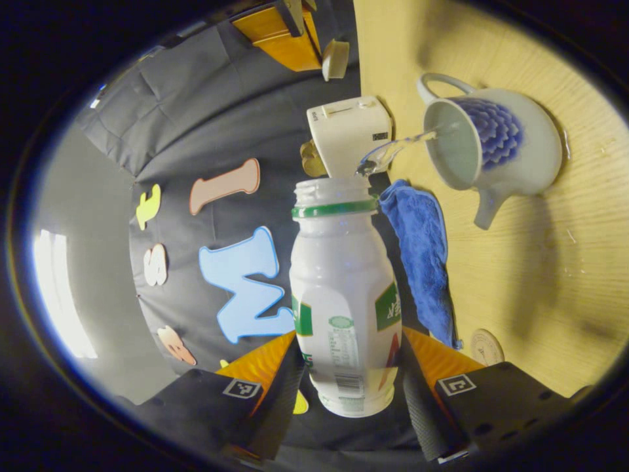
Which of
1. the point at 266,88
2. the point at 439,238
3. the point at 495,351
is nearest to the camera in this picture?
the point at 495,351

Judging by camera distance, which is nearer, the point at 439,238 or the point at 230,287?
the point at 439,238

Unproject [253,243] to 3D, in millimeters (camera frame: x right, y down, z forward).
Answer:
(-187, 25, 624)

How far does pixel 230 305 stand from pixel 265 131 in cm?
69.3

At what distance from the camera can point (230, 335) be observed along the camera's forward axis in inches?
25.81

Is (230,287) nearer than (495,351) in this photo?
No

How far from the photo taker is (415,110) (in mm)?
233

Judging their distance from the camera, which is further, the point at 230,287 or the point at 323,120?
the point at 230,287

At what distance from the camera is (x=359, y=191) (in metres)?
0.086

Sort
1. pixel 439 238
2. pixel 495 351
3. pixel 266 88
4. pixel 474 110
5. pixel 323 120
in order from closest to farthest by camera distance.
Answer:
pixel 474 110
pixel 495 351
pixel 439 238
pixel 323 120
pixel 266 88

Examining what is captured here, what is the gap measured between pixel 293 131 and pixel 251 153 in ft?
0.549

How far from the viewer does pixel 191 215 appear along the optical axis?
2.351 ft

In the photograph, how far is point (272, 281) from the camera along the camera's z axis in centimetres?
60.7

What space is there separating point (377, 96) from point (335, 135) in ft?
0.558

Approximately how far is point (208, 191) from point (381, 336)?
791mm

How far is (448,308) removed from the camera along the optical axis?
0.292 metres

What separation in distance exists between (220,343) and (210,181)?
707mm

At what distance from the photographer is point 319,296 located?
85 mm

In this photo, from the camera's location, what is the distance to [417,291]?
1.200 ft

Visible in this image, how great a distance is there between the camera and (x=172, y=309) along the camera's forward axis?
29.78 inches

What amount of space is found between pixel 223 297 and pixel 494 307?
2.437 ft

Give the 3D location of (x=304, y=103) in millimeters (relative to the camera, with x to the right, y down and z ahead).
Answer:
(-54, -528, 604)

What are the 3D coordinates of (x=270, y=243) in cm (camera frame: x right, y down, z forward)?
(-12.9, 2.5, 60.8)
